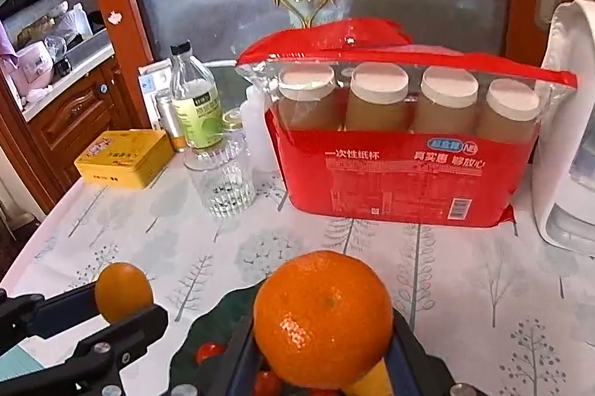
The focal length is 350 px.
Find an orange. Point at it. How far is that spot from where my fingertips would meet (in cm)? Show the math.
Where the fingertips would meet: pixel (324, 330), depth: about 12.9 cm
Orange: pixel (322, 311), depth: about 9.9 cm
Forward = object depth - fingertip depth = 9.9 - 12.9 = -3.0 cm
Right of the fingertips: about -0.1 cm
Down from the fingertips: about -1.4 cm
Straight-line distance = sqrt(forward^2 + right^2 + down^2) = sqrt((-3.0)^2 + (-0.1)^2 + (-1.4)^2) = 3.3 cm
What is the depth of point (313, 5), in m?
0.444
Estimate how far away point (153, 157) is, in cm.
53.3
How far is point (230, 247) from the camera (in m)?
0.431
